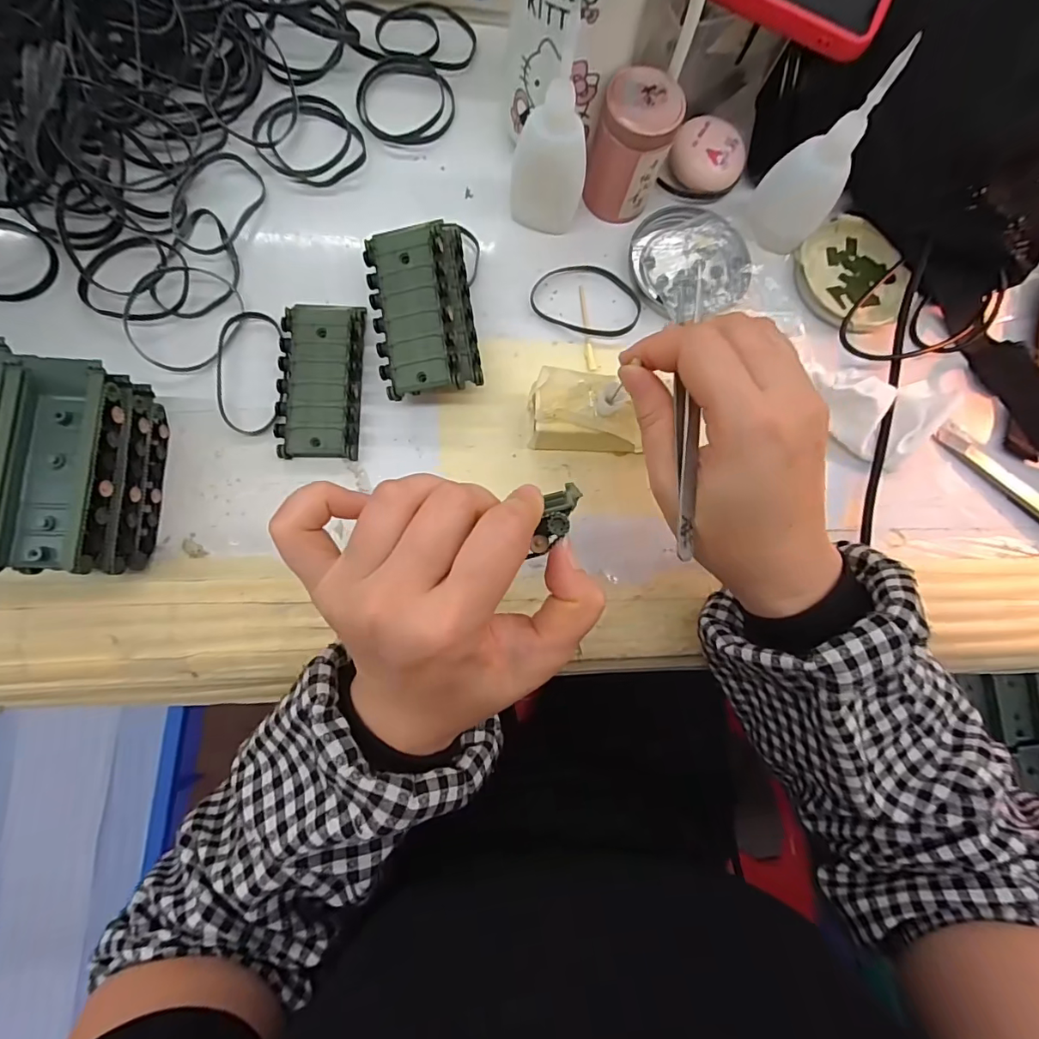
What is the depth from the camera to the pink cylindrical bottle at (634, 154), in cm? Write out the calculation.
Opposite edges: (661, 70), (595, 216)
True size parallel to the image plane ≈ 9.8 cm
Size in pixels = √((661 - 595)² + (216 - 70)²) = 160 px
Focal length ≈ 490 px
Distance from the camera = focal length × true size / size in pixels = 490 × 9.8 / 160 = 30.0 cm
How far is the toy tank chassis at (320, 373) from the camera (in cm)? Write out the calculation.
Opposite edges: (324, 305), (315, 457)
True size parallel to the image plane ≈ 8.9 cm
Size in pixels = √((324 - 315)² + (457 - 305)²) = 152 px
Distance from the camera = focal length × true size / size in pixels = 490 × 8.9 / 152 = 28.7 cm
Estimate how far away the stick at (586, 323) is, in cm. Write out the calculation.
Opposite edges: (578, 285), (592, 372)
True size parallel to the image plane ≈ 5.6 cm
Size in pixels = √((592 - 578)² + (372 - 285)²) = 88 px
Distance from the camera = focal length × true size / size in pixels = 490 × 5.6 / 88 = 31.2 cm
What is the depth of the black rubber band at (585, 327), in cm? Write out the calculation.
Opposite edges: (535, 282), (640, 317)
True size parallel to the image plane ≈ 7.1 cm
Size in pixels = √((640 - 535)² + (317 - 282)²) = 111 px
Distance from the camera = focal length × true size / size in pixels = 490 × 7.1 / 111 = 31.3 cm
